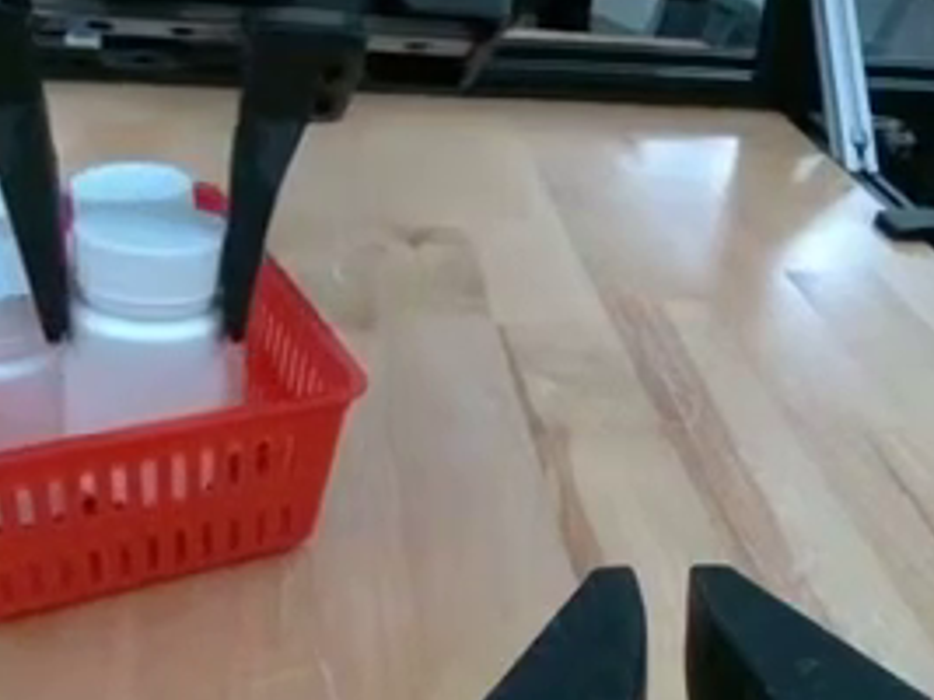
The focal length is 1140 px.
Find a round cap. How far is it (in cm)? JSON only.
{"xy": [148, 257], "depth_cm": 29.1}
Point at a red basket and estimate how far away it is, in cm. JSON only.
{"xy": [64, 519], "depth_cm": 26.9}
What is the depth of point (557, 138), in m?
0.652
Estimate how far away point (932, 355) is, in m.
0.474
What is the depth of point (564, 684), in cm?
7.9
